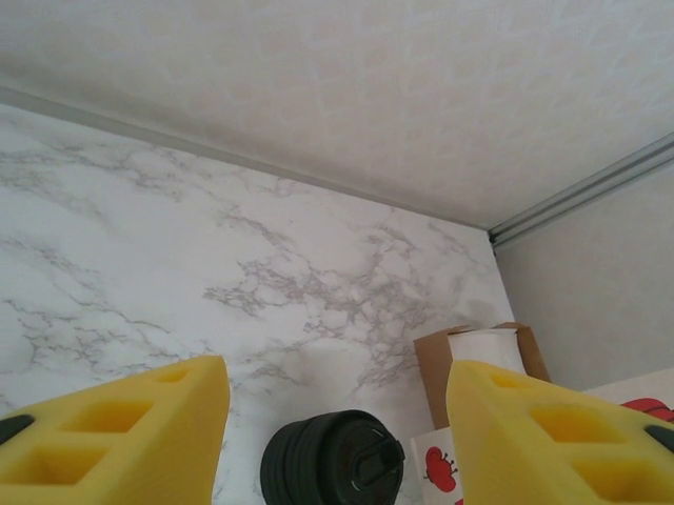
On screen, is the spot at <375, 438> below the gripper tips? yes
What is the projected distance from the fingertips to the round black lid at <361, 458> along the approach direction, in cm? 13.0 centimetres
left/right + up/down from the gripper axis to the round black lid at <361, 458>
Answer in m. right: 0.017 metres / down: 0.225 metres
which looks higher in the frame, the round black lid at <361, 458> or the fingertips the fingertips
